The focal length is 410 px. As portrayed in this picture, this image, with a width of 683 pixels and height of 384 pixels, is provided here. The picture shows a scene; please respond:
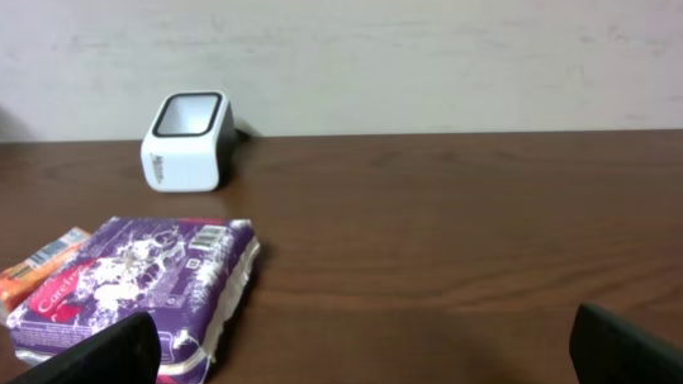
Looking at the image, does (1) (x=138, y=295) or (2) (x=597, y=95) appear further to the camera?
(2) (x=597, y=95)

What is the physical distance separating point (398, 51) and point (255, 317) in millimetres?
385

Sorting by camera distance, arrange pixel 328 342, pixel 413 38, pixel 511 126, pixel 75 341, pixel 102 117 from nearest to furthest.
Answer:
pixel 75 341 < pixel 328 342 < pixel 413 38 < pixel 511 126 < pixel 102 117

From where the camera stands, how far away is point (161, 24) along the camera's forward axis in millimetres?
546

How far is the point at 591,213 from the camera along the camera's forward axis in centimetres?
40.2

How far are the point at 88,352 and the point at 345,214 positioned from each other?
1.172 feet

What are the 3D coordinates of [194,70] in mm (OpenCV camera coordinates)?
(-202, -167, 575)

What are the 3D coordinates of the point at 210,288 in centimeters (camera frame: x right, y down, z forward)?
(-8.6, 6.4, 27.3)

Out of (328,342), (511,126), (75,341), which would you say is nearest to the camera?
(75,341)

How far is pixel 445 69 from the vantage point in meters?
0.546

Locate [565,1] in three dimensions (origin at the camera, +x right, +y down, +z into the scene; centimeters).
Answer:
(27.5, -23.3, 49.3)

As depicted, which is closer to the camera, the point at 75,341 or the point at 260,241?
the point at 75,341

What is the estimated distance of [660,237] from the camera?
0.363 metres

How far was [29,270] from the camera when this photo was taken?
30.6 centimetres

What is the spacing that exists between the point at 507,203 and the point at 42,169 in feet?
1.982

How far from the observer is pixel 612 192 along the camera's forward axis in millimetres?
434

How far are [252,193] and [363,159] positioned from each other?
150mm

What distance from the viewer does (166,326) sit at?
0.802ft

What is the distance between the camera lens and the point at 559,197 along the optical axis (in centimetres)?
43.3

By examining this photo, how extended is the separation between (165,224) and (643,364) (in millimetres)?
320

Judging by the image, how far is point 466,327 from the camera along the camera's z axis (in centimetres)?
29.4

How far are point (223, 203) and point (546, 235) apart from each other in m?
0.338

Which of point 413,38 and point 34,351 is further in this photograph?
point 413,38
